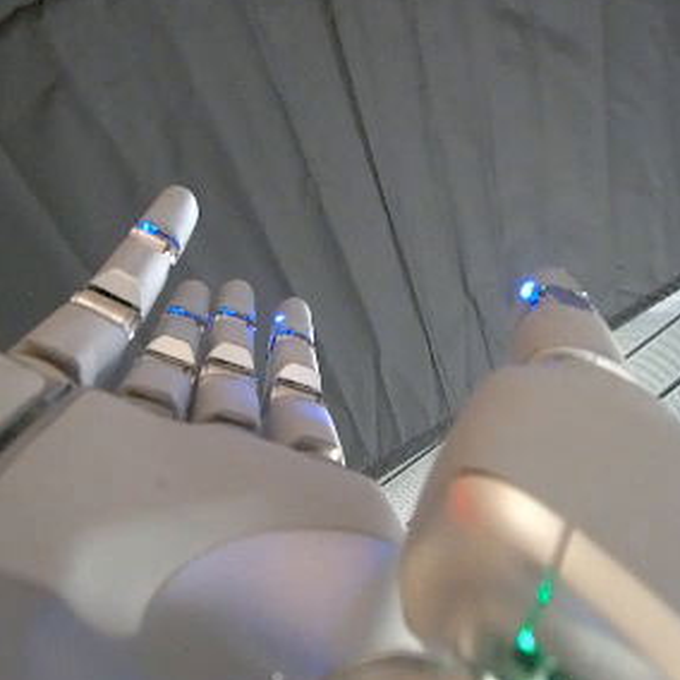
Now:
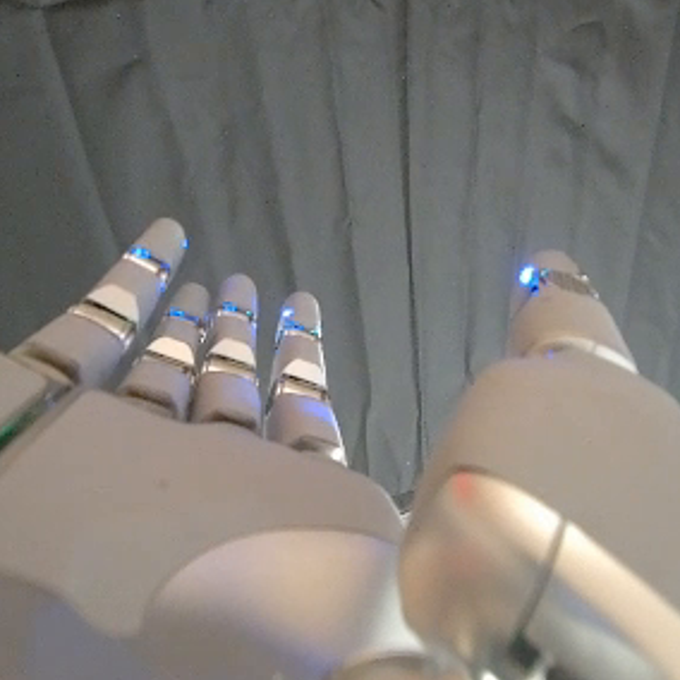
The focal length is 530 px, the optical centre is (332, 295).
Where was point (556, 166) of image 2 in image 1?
[507, 63]
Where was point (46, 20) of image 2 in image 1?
out of view
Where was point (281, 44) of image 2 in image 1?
[197, 21]
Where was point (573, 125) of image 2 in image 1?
[515, 16]
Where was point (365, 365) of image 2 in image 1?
[365, 317]
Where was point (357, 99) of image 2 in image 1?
[290, 55]
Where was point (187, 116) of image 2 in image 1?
[123, 124]
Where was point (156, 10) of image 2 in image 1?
[59, 25]
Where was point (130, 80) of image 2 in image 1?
[54, 105]
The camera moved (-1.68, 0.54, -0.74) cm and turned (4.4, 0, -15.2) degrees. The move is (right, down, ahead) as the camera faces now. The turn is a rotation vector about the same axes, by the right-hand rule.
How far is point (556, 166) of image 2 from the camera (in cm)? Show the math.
Same point in image 1: (507, 63)
Lens distortion: small, but non-square pixels can throw off triangulation
Depth ≈ 77.2 cm
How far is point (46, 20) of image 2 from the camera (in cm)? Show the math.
Same point in image 1: out of view, so can't triangulate
Depth ≈ 51.4 cm
